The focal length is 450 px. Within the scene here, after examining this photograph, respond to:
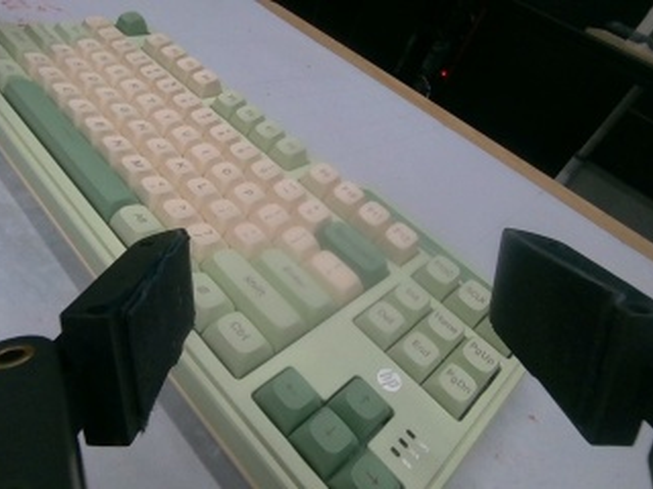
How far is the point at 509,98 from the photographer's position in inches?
68.25

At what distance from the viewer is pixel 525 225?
36.7cm

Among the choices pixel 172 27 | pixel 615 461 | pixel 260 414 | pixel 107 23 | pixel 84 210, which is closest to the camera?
pixel 260 414

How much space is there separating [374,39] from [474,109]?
54.8 cm

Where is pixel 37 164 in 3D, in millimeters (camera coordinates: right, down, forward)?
(-139, -39, 207)

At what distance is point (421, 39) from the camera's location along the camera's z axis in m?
1.78

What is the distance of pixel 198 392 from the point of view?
0.514 feet

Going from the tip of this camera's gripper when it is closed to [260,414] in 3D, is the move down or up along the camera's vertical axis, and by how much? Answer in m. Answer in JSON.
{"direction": "down", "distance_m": 0.052}

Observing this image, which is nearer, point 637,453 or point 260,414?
point 260,414

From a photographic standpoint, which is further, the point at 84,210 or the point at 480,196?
the point at 480,196

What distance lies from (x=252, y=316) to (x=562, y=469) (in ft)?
0.52

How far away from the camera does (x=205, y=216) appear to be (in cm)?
20.9

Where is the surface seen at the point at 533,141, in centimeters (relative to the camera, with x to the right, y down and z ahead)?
(76.2, -38.0, 166.4)

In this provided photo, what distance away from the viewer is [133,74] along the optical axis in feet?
0.93

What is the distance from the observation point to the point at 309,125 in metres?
0.37

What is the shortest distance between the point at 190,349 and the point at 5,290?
0.280 ft

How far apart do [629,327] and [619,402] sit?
0.01 m

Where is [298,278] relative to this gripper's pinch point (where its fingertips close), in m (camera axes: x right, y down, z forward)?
(-0.016, 0.008, 0.081)

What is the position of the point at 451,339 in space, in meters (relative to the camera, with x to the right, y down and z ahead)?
(0.053, 0.040, 0.191)

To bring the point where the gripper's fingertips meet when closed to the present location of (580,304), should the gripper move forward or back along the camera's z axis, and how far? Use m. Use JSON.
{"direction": "back", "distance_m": 0.036}

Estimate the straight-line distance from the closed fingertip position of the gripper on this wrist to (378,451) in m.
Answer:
0.08

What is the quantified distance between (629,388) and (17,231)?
0.757 ft

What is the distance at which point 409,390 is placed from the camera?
0.18 meters

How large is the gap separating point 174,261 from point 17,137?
0.19 m

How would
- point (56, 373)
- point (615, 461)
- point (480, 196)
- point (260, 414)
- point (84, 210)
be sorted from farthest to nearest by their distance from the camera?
1. point (480, 196)
2. point (615, 461)
3. point (84, 210)
4. point (260, 414)
5. point (56, 373)

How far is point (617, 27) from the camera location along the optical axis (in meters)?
1.15

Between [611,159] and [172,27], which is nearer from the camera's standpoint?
[172,27]
